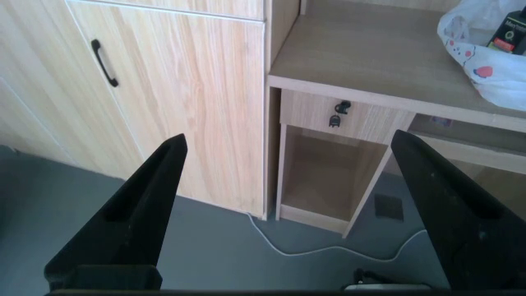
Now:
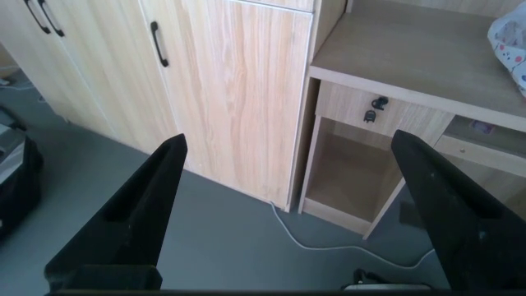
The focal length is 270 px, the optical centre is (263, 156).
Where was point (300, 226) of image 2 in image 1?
[279, 233]
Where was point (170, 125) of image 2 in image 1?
[130, 146]
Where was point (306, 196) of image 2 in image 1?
[282, 202]
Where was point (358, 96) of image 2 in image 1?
[321, 102]
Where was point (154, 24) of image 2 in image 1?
[95, 42]
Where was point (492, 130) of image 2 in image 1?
[451, 124]
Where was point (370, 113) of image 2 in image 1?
[334, 117]
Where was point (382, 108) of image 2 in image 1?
[345, 112]
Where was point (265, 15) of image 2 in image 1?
[215, 26]
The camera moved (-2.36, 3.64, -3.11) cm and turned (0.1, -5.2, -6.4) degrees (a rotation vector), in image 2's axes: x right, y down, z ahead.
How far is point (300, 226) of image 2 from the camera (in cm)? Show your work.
In image 1: (279, 233)
Lens distortion: small
With the camera's turn undone = (279, 233) rotated by (-0.1, 5.2, 6.4) degrees = (295, 237)
Parallax in y = 237 - 226 = 11 px
Pixels from centre = 237 - 156 = 81 px
Depth = (focal length * move down - pixels from centre * move ahead) / parallax = (270 * 3.64 - 81 * (-3.11)) / 11 = (982.8 - (-251.91)) / 11 = 1234.71 / 11 = 112.2 cm
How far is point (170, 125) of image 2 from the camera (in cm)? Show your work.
In image 1: (130, 146)
Lens distortion: small
With the camera's turn undone = (130, 146) rotated by (-0.1, 5.2, 6.4) degrees = (161, 134)
Parallax in x = 161 - 170 = -9 px, too small to triangulate
Depth ~ 106.6 cm
